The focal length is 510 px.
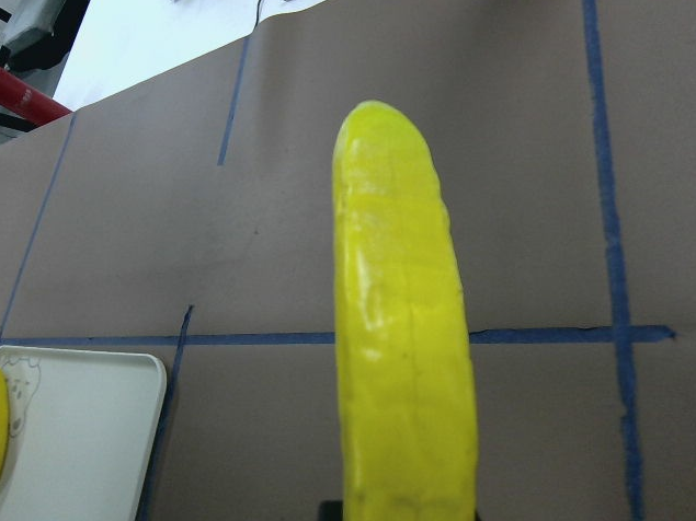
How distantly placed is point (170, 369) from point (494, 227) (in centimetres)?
35.1

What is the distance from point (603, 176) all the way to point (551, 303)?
0.10 meters

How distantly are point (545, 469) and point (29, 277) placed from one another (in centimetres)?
75.6

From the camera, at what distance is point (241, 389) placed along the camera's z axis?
458 mm

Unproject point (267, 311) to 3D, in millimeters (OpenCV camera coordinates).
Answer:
(-75, 48, 474)

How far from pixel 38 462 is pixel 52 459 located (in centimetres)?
2.6

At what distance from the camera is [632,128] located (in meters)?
0.35

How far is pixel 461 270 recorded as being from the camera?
0.38 metres

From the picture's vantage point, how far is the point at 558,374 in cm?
32.1

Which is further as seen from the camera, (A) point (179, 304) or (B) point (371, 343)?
(A) point (179, 304)

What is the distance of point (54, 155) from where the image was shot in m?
0.87

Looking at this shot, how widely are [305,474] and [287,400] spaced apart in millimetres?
61

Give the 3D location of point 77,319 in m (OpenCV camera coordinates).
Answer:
(-0.345, 0.075, 0.647)

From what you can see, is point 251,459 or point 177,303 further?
point 177,303

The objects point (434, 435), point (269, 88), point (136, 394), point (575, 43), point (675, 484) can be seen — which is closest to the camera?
point (434, 435)

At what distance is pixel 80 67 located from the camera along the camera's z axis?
1.15 metres

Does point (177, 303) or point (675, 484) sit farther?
point (177, 303)

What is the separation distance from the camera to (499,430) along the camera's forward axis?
0.33 metres

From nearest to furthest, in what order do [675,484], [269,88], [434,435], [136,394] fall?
[434,435] → [675,484] → [136,394] → [269,88]

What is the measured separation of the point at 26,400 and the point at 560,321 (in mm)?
642

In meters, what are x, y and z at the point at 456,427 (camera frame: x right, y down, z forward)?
(0.020, 0.031, 0.093)

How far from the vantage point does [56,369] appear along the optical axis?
0.63m

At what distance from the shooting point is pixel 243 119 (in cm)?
60.0
